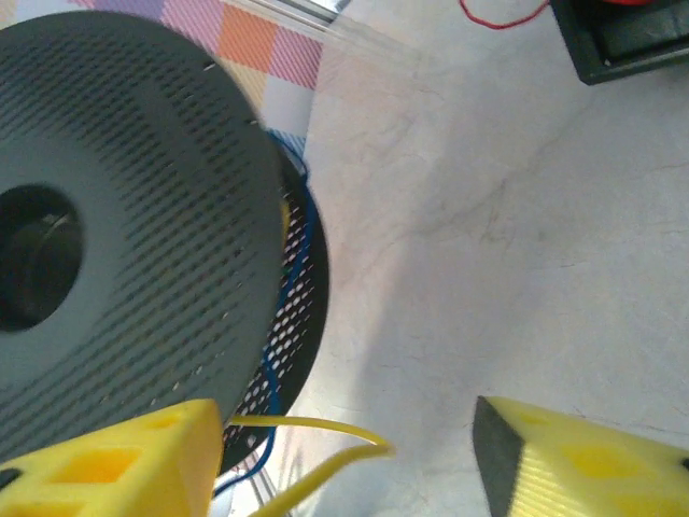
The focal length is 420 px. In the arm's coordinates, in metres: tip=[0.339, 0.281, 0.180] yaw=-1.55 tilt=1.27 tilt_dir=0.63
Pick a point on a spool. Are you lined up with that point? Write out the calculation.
Spool: at (130, 238)
Going straight down, the gripper lands: right of the image
Offset right in the image ≈ -0.050 m
Offset up in the image ≈ 0.057 m
Image right, in the arm's axes = (cos(yaw), sin(yaw)) = (cos(-1.55), sin(-1.55)) = (0.021, -1.000)
Image up, in the arm's axes = (-sin(yaw), cos(yaw)) = (1.000, 0.021)
Move = offset right × image right + offset up × image up = -0.050 × (0.021, -1.000) + 0.057 × (1.000, 0.021) = (0.056, 0.051) m
New position = tip + move = (0.339, 0.281) + (0.056, 0.051) = (0.395, 0.332) m
Distance to move = √(0.056² + 0.051²) = 0.076 m
Lined up (within 0.02 m)? 0.076 ≥ 0.02, so no
